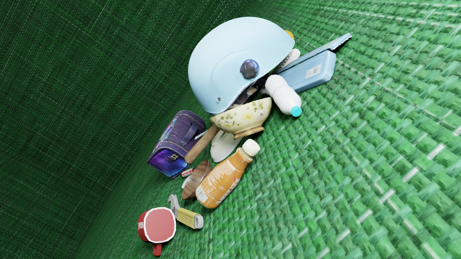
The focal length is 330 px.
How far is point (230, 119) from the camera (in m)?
0.86
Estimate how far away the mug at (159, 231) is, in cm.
83.9
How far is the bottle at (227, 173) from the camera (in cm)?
67.3
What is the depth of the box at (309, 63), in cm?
70.3
